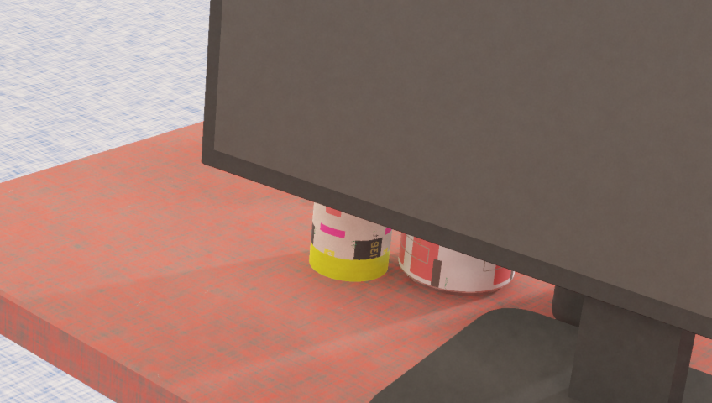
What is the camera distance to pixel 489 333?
0.923 meters

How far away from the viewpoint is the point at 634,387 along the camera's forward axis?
0.841 m

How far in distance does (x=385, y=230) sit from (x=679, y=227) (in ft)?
0.802

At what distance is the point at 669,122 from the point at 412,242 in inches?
9.85

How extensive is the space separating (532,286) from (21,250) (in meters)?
0.319

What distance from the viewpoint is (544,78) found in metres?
0.803

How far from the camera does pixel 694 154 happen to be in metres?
0.772

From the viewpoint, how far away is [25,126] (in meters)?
3.297

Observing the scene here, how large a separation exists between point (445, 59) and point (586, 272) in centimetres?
13.2

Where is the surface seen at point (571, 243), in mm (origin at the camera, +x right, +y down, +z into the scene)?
(111, 21, 824)

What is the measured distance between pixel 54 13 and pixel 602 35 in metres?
3.353

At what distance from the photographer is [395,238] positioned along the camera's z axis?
41.47 inches

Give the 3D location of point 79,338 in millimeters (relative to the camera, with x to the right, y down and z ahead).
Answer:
(-155, 77, 898)

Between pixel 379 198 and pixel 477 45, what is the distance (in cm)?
11.2

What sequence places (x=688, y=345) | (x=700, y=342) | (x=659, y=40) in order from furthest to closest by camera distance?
(x=700, y=342) > (x=688, y=345) > (x=659, y=40)

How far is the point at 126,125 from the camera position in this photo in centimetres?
335.1

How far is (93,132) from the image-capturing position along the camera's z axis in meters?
3.301

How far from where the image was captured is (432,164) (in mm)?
855

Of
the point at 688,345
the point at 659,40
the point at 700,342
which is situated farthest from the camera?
the point at 700,342

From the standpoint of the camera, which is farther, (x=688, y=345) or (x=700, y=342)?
(x=700, y=342)

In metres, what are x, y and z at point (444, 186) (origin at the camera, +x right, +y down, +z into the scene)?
(0.047, -0.008, 0.855)

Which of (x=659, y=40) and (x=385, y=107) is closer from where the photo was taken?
(x=659, y=40)
